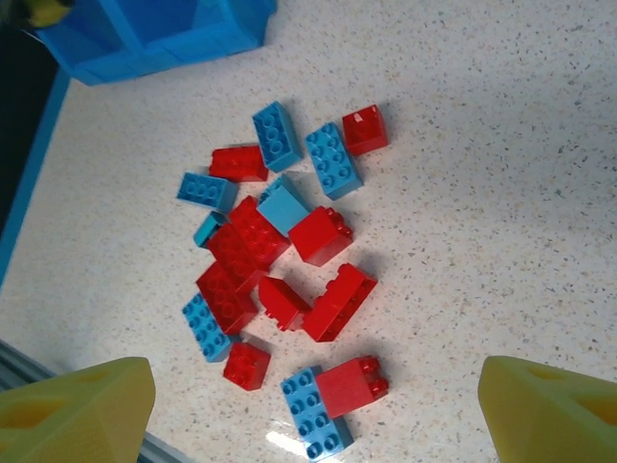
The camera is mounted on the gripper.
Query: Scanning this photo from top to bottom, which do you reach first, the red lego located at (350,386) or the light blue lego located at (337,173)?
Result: the light blue lego
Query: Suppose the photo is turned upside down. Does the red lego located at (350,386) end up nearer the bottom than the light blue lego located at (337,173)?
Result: no
